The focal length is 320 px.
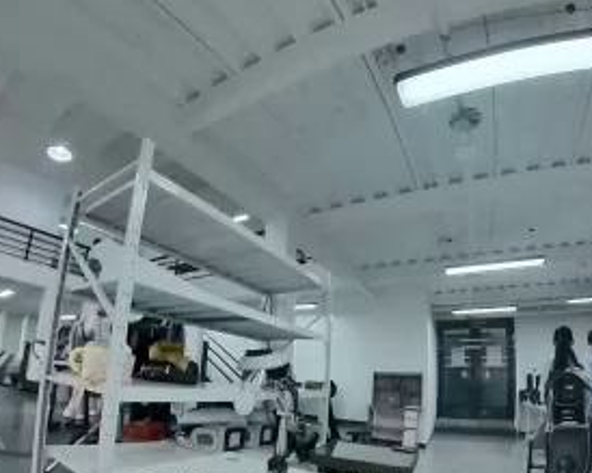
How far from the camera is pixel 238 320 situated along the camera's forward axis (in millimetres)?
1795

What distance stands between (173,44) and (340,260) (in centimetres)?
350.4

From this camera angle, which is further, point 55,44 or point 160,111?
point 160,111

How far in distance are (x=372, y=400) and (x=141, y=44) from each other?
589.9cm

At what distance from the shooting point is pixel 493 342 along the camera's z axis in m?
5.553

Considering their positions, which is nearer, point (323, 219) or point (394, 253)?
point (323, 219)

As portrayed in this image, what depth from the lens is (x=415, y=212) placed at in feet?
11.104

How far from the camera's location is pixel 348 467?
1.628m

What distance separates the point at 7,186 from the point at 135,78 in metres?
5.560

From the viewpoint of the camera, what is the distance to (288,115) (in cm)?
239.3

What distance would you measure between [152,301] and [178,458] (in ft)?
2.684

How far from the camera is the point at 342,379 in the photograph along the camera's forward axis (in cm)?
578.2

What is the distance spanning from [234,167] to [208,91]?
741mm

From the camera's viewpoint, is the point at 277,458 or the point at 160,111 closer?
the point at 277,458

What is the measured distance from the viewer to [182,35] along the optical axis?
1702 mm

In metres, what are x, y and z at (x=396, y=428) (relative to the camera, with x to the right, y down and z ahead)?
(1.866, 3.104, 5.030)

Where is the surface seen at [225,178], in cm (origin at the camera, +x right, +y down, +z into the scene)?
(-54.5, -48.0, 261.9)

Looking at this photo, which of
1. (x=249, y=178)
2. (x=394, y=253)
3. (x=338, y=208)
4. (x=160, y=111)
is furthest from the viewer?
(x=394, y=253)

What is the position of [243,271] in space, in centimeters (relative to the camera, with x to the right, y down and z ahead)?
(-36.9, 24.1, 230.4)

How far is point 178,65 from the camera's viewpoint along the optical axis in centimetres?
188.9

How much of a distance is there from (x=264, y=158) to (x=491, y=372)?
17.719 ft

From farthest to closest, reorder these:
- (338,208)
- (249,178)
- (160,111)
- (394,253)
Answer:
1. (394,253)
2. (338,208)
3. (249,178)
4. (160,111)

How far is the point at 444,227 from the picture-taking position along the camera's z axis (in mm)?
3959
